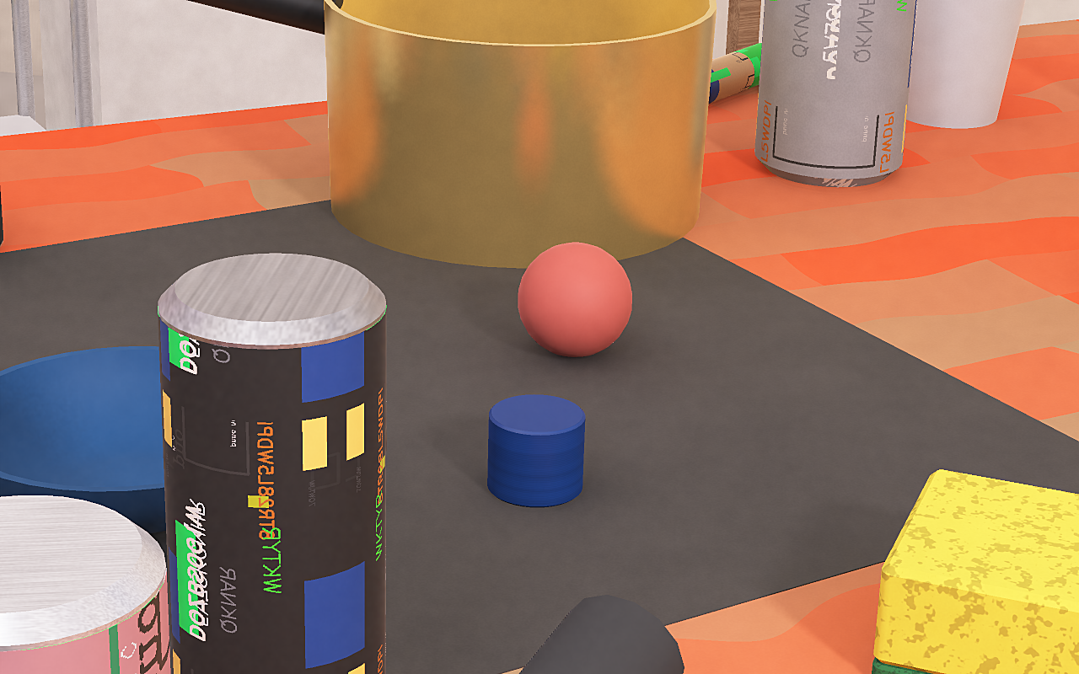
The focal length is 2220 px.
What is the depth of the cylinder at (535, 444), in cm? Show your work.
Real span ≈ 3.8 cm
Edge pixels: (534, 506), (537, 394)
Span in pixels = √((537 - 534)² + (506 - 394)²) = 112 px
Distance from the camera = focal length · real span / span in pixels = 2220 · 3.8 / 112 = 75.3 cm
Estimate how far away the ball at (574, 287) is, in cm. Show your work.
Real span ≈ 4.2 cm
Edge pixels: (574, 243), (574, 356)
Span in pixels = 356 - 243 = 113 px
Distance from the camera = focal length · real span / span in pixels = 2220 · 4.2 / 113 = 82.5 cm
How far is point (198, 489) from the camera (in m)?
0.512
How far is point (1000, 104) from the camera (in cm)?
114.2
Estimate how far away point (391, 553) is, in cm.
68.2
